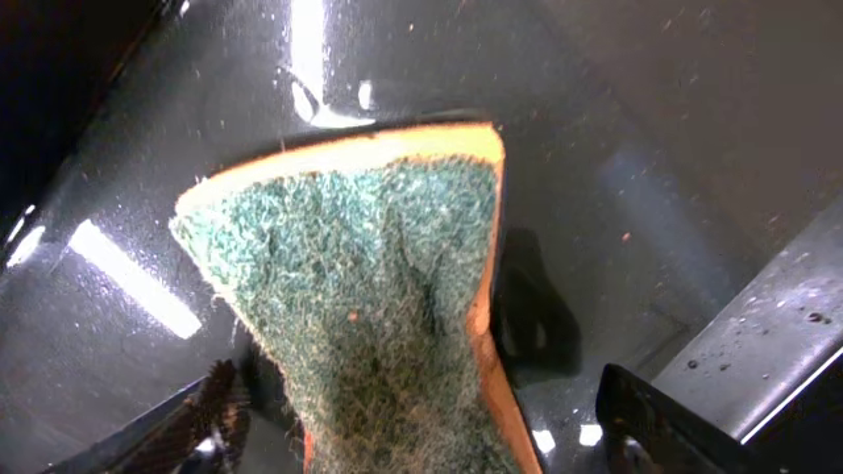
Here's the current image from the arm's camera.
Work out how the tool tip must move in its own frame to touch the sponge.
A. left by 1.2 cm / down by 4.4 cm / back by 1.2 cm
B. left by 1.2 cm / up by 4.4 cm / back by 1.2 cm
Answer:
B.
